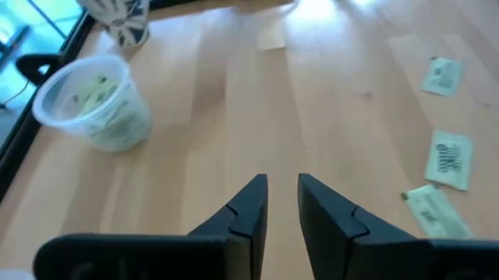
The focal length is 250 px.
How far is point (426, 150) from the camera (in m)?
0.263
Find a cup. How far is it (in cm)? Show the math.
Position in the image: (89, 103)
Edges: (68, 64), (109, 151)
Size in the image = √((109 − 68)² + (151 − 64)²) = 96 px
Real size ≈ 11.3 cm
Depth = focal length × real size / size in the image = 250 × 11.3 / 96 = 29.4 cm
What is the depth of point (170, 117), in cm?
34.4
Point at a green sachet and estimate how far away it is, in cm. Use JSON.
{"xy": [451, 148], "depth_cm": 26.0}
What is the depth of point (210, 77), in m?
0.376
